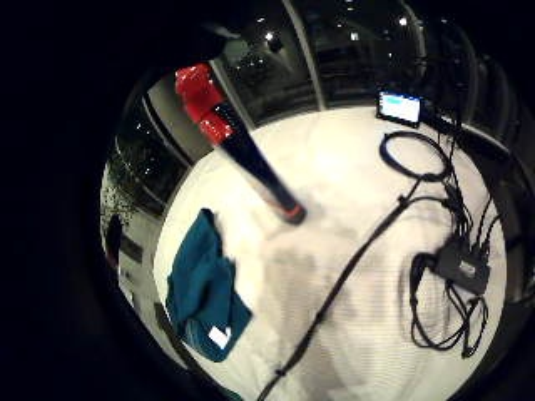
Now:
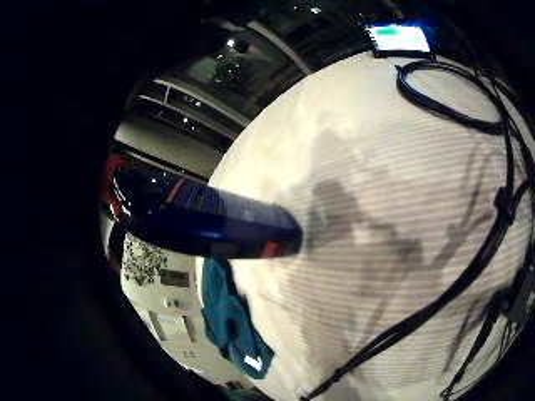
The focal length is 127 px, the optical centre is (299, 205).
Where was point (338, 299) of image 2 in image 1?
[322, 249]
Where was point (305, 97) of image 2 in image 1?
[319, 130]
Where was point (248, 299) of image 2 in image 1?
[237, 262]
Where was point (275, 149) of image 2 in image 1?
[288, 158]
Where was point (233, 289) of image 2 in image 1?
[218, 255]
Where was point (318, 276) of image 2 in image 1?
[310, 236]
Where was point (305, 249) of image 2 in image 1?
[303, 221]
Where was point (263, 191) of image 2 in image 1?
hidden
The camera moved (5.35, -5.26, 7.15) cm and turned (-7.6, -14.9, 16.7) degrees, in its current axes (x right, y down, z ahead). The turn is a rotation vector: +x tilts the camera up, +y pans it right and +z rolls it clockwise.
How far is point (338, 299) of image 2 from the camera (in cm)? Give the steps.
Same point in image 1: (322, 249)
Lens distortion: too large to triangulate
Depth by eye ≈ 8.0 cm
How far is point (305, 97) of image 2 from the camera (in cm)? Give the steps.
Same point in image 1: (319, 130)
Lens distortion: too large to triangulate
Depth by eye ≈ 21.0 cm
